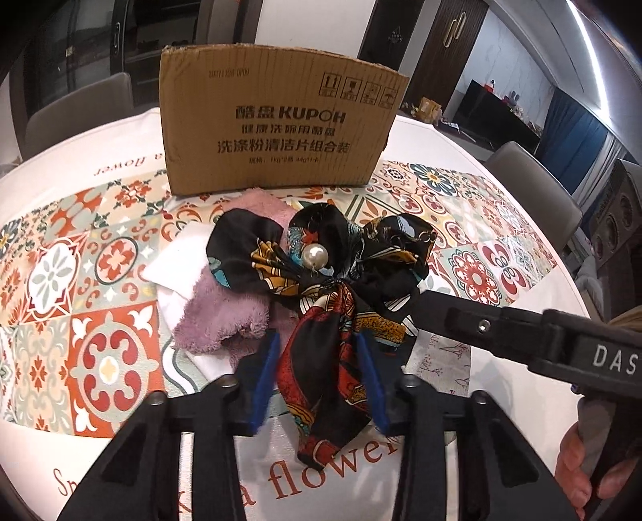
- the surface at (x=255, y=371) further from lens than the surface at (x=322, y=294)
- No
- In the actual world, the surface at (x=218, y=275) is how far from the surface at (x=269, y=474)?
- The distance is about 13.5 centimetres.
- Distance from the surface at (x=273, y=125) to the surface at (x=204, y=247)?
- About 12.4 centimetres.
- Distance, the surface at (x=278, y=142) to the surface at (x=255, y=371)?
- My estimate is 20.2 centimetres.
- Say which is more distant from the camera: the surface at (x=218, y=275) or the surface at (x=273, y=125).
- It would be the surface at (x=273, y=125).
- I want to know how far the surface at (x=278, y=142) is from the camera.
- 20.8 centimetres from the camera.
